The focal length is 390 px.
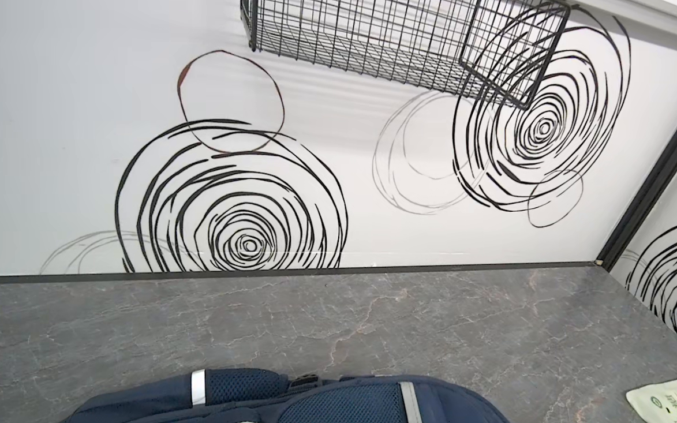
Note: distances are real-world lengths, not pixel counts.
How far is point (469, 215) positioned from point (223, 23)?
0.457 metres

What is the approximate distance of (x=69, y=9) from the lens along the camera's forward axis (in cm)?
45.4

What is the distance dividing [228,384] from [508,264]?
1.908 ft

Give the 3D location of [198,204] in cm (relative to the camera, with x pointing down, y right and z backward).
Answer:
(-0.4, -18.9, -57.1)

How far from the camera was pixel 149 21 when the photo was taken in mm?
470

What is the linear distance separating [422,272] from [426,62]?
0.307m

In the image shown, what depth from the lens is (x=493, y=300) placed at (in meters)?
0.613

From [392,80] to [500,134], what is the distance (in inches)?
8.12

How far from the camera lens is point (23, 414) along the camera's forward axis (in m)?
0.374

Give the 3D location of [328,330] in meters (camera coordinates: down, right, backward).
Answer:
(0.150, -0.012, -0.508)

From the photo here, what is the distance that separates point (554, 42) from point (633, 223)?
22.24 inches

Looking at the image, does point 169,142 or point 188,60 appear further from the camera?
point 169,142

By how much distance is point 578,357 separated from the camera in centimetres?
52.7

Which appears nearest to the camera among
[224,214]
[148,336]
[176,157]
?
[148,336]

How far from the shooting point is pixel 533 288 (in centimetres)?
66.1

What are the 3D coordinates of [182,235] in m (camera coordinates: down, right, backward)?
(0.037, -0.217, -0.583)

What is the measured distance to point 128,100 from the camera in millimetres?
501

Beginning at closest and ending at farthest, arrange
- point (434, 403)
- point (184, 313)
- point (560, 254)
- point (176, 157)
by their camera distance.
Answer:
1. point (434, 403)
2. point (184, 313)
3. point (176, 157)
4. point (560, 254)

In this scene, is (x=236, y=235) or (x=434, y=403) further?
(x=236, y=235)

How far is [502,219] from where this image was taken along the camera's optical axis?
70.0cm

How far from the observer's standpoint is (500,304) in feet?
1.994

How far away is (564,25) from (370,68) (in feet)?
0.740

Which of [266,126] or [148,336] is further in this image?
[266,126]
